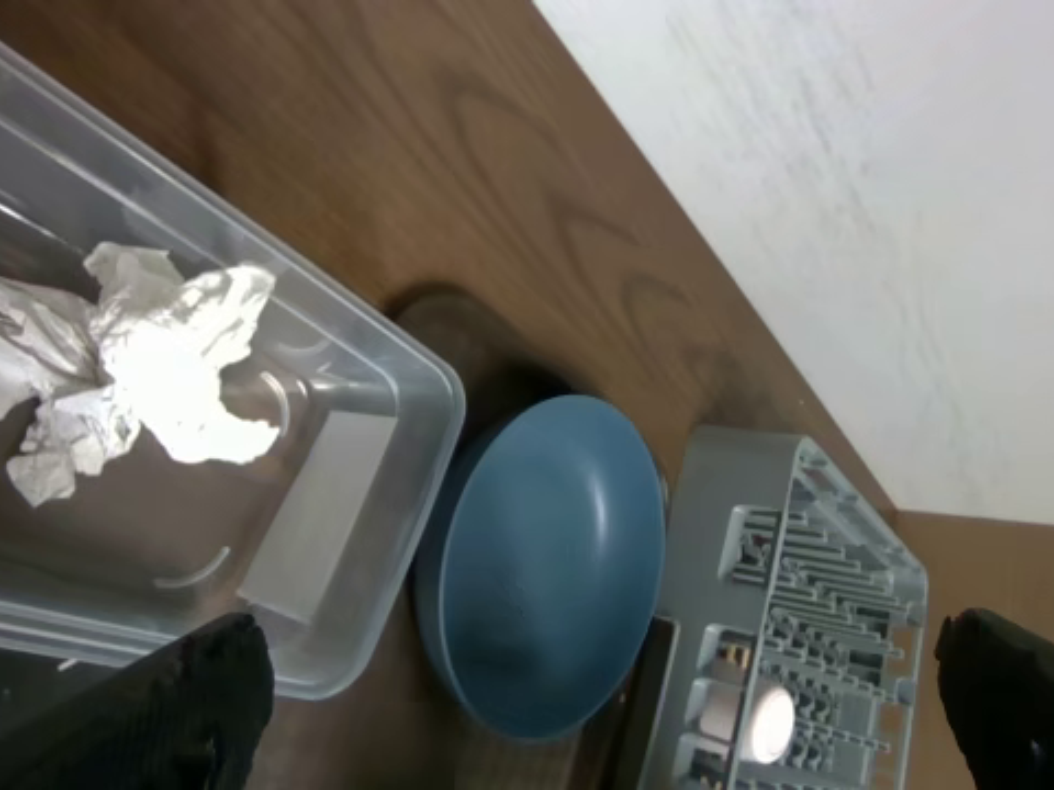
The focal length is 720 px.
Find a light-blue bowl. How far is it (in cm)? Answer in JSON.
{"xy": [539, 567], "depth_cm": 47.3}
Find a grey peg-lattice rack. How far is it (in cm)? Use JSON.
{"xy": [793, 600], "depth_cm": 76.0}
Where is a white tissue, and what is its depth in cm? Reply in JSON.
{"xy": [3, 341], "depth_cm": 22.2}
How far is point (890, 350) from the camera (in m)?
0.729
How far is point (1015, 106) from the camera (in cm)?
43.5
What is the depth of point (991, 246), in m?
0.551
